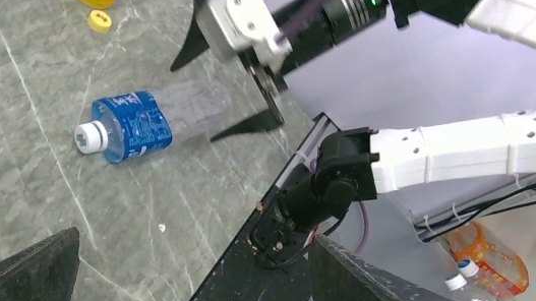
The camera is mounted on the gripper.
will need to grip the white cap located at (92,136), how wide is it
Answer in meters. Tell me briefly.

I'd estimate 0.036 m.

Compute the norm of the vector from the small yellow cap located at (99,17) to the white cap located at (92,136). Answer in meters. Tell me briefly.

Approximately 0.214 m.

